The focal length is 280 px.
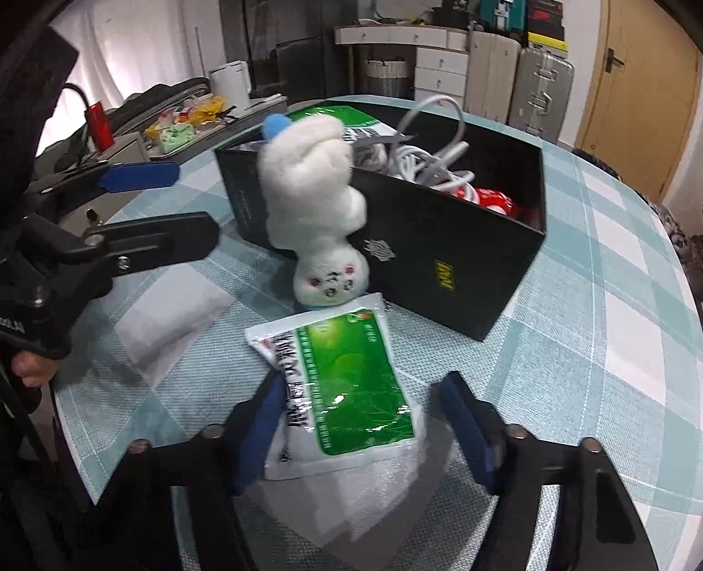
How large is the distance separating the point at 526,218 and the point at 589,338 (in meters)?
0.095

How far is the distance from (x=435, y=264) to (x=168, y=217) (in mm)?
106

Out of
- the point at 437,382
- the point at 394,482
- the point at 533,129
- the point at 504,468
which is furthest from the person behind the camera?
the point at 533,129

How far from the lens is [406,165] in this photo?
152 millimetres

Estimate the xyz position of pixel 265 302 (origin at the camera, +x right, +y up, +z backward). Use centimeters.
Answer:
(-4.9, -0.9, -15.7)

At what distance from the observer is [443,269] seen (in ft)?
0.377

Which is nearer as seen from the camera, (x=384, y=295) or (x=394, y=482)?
(x=394, y=482)

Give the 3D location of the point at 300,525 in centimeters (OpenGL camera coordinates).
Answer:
(-2.3, -9.7, -8.1)

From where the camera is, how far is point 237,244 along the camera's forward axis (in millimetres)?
192

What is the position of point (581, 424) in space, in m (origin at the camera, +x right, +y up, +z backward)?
(0.120, -0.070, -0.096)

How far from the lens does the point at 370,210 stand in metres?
0.115

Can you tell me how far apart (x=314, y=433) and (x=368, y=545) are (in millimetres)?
54

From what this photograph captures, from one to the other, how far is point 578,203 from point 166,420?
1.352ft

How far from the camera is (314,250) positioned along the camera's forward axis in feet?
0.358

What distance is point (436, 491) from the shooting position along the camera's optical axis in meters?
0.089

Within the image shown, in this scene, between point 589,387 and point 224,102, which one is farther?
point 224,102

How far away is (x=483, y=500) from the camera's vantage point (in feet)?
0.271

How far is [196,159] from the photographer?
326 millimetres

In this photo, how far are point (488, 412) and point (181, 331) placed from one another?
0.163 m

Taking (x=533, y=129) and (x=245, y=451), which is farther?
(x=533, y=129)

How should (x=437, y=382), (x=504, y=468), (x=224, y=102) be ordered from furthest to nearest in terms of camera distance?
1. (x=224, y=102)
2. (x=437, y=382)
3. (x=504, y=468)

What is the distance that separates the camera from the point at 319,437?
0.335ft

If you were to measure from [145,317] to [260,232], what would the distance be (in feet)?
0.329
